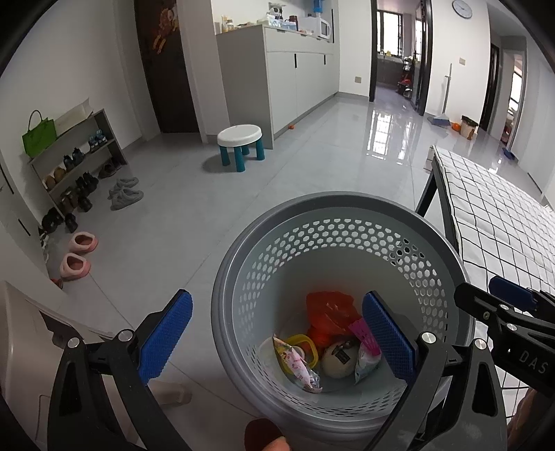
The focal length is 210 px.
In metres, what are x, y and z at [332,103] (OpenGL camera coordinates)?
(0.669, 1.558, -2.185)

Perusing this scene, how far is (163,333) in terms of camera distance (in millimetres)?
73

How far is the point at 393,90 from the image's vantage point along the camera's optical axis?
3.226m

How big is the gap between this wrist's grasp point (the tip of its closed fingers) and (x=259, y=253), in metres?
0.114

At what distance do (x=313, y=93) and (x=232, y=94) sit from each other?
96.6 cm

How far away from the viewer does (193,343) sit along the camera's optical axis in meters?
0.563

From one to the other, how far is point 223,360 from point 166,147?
1.958m

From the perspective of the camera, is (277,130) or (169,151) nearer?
(277,130)

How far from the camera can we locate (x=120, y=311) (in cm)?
62.7

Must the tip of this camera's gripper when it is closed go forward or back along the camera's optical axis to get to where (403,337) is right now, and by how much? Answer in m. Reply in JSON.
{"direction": "back", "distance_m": 0.065}

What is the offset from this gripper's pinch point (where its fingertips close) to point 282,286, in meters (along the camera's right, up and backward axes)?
(0.008, -0.047, -0.182)

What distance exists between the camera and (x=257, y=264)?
246 mm

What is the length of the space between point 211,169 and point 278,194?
1.669 ft

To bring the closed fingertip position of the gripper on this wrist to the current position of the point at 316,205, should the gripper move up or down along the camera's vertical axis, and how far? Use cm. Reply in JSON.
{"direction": "up", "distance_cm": 6.7}

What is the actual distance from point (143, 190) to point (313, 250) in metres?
1.288

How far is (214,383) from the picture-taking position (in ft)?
1.572

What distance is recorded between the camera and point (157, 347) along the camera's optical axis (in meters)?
0.066

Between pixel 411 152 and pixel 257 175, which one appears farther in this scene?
pixel 411 152

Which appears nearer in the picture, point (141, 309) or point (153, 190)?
point (141, 309)

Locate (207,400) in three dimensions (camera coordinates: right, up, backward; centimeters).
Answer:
(-20.0, -47.8, -44.0)

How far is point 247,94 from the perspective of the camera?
44.37 inches

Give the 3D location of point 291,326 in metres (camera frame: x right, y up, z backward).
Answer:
(0.026, -0.174, -0.364)

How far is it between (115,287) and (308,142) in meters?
1.463

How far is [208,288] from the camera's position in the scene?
70.2 centimetres

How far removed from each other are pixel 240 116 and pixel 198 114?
1.269 ft

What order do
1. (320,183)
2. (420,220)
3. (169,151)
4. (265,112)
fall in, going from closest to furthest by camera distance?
1. (420,220)
2. (320,183)
3. (265,112)
4. (169,151)

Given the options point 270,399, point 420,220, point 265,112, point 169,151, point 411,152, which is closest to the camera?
point 270,399
